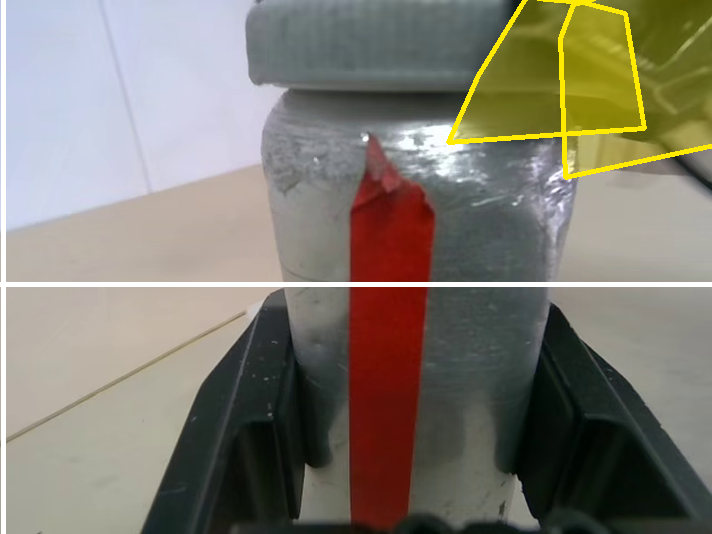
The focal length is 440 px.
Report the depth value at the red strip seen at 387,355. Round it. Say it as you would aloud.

Two inches

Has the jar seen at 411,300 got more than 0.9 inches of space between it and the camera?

Yep

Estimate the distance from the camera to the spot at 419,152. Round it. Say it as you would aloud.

Two inches

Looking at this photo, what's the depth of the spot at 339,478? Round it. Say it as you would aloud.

Three inches

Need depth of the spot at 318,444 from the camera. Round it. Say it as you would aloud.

Three inches

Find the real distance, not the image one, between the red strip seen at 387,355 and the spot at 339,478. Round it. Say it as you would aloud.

One inch

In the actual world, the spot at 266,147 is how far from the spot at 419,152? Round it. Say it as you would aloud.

One inch

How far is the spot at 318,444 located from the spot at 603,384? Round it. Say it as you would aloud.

Two inches

